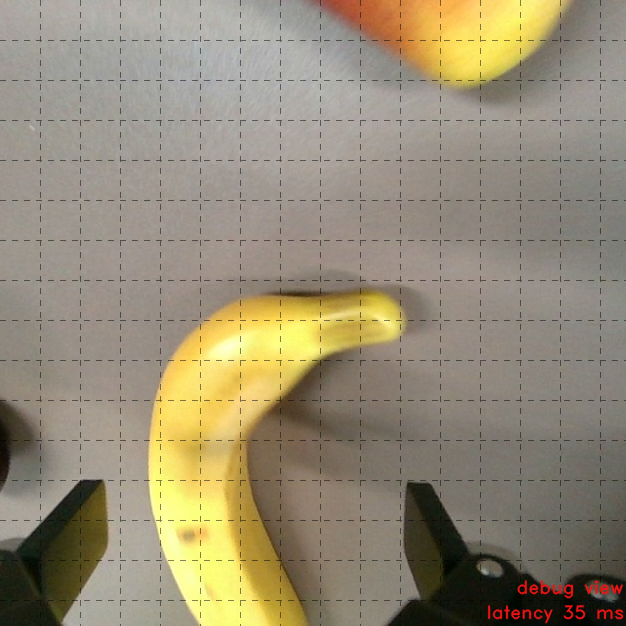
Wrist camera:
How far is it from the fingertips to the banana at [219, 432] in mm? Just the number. 28
